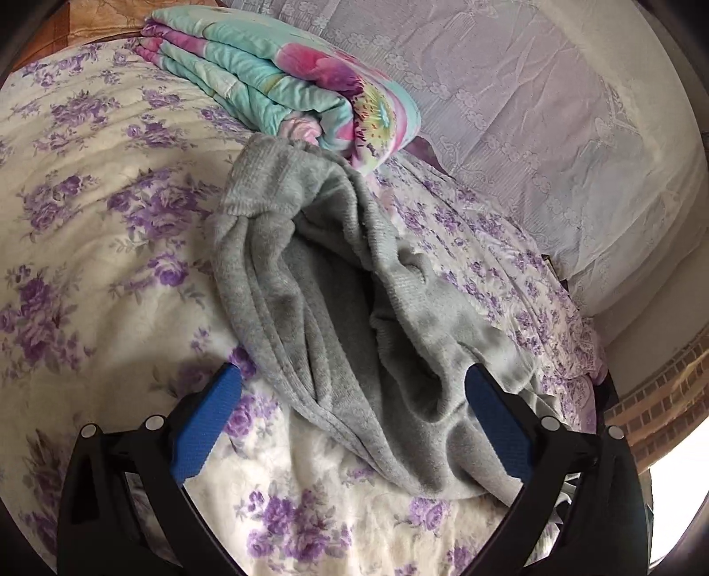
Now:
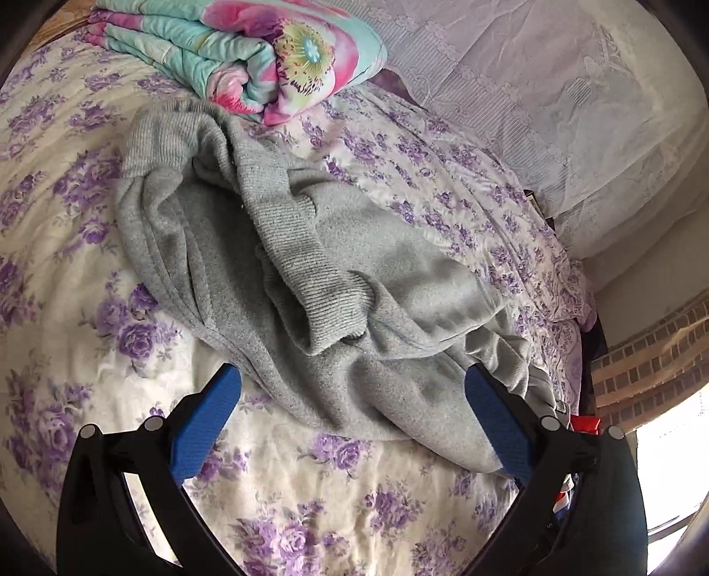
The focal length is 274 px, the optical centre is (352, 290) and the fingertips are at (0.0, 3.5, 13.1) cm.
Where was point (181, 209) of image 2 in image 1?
[287, 266]
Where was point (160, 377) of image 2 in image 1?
[261, 457]
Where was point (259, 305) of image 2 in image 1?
[369, 376]
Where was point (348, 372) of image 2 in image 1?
[448, 437]
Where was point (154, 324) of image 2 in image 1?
[252, 395]
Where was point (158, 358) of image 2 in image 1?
[258, 435]
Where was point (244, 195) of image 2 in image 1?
[377, 261]
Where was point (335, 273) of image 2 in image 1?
[454, 345]
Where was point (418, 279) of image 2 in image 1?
[480, 347]
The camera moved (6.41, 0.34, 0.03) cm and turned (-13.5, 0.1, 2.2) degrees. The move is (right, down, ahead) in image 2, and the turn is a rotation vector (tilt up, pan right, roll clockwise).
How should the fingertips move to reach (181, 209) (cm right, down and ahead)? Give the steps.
Match in image 1: (287, 266)
Lens distortion: too large to triangulate
Depth by eye ≈ 12.8 cm
Right of the camera ≈ -9.6 cm
Down from the camera ≈ -4.6 cm
Offset = (right, down, depth) - fingertips = (-9.6, -4.6, 12.8) - (0.0, 3.5, 13.1) = (-9.6, -8.1, -0.3) cm
Between the fingers? no
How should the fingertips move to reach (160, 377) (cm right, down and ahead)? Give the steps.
Match in image 1: (261, 457)
Lens distortion: too large to triangulate
Depth by eye ≈ 11.1 cm
Right of the camera ≈ -9.9 cm
Down from the camera ≈ 4.5 cm
Offset = (right, down, depth) - fingertips = (-9.9, 4.5, 11.1) - (0.0, 3.5, 13.1) = (-9.9, 1.0, -2.0) cm
Between the fingers? no
